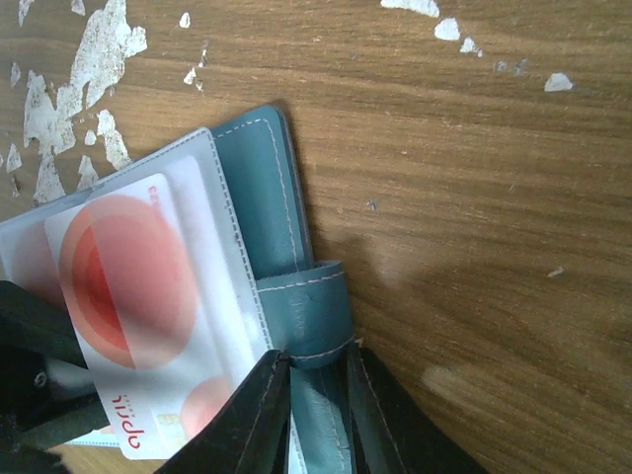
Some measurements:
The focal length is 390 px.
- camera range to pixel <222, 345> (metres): 0.101
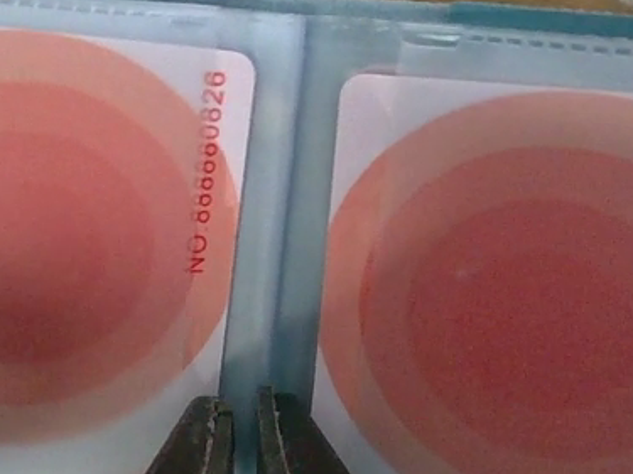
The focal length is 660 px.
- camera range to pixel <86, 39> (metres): 0.083
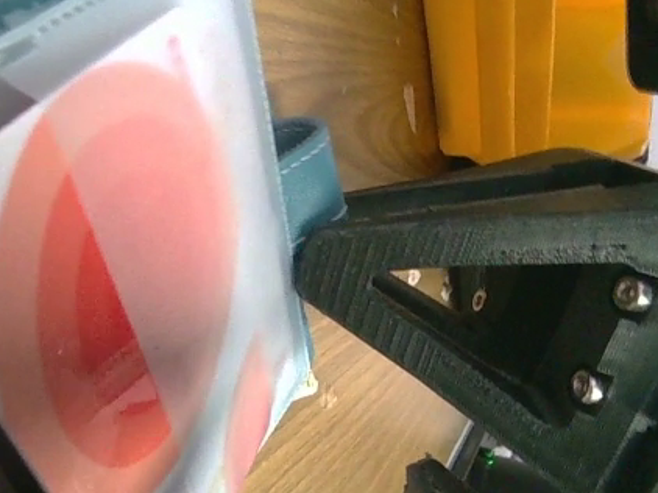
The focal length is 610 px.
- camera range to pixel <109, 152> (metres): 0.065
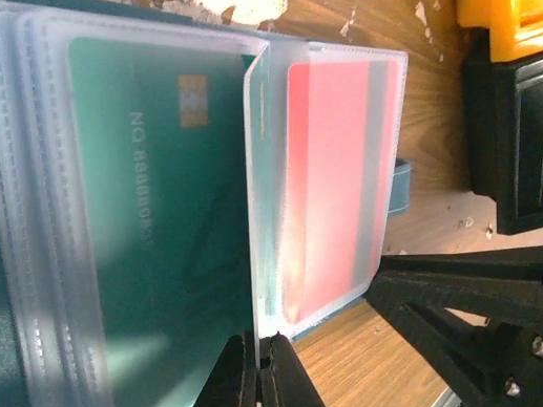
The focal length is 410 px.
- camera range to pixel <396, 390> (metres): 0.248
